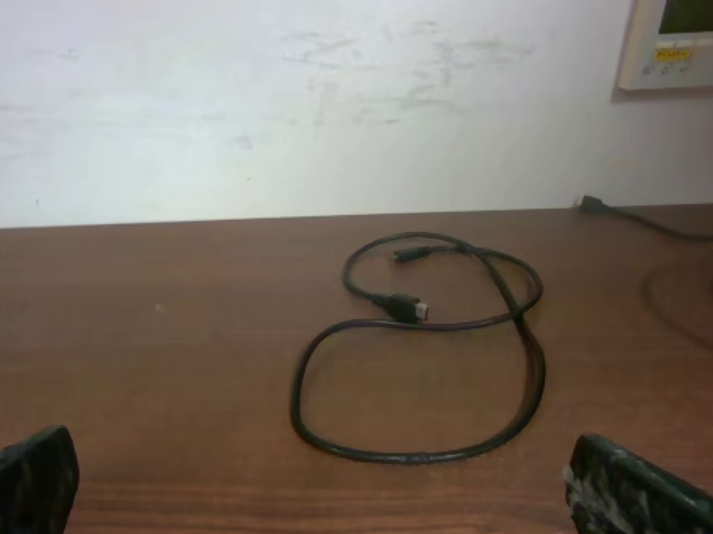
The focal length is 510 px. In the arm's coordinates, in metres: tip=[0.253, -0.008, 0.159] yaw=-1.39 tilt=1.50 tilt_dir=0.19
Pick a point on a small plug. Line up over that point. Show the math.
Small plug: at (403, 305)
Spot straight below the gripper: below the image
Offset right in the image ≈ 0.056 m
Offset up in the image ≈ 0.293 m
Image right, in the arm's axes = (cos(yaw), sin(yaw)) = (cos(-1.39), sin(-1.39)) = (0.180, -0.984)
Image up, in the arm's axes = (-sin(yaw), cos(yaw)) = (0.984, 0.180)
Move = offset right · image right + offset up · image up = 0.056 · (0.180, -0.984) + 0.293 · (0.984, 0.180) = (0.298, -0.002) m
Target = tip + move = (0.253, -0.008) + (0.298, -0.002) = (0.551, -0.010) m
Length of the move = √(0.298² + (-0.002)²) = 0.298 m
Lined up already (within 0.02 m)? 0.298 ≥ 0.02, so no
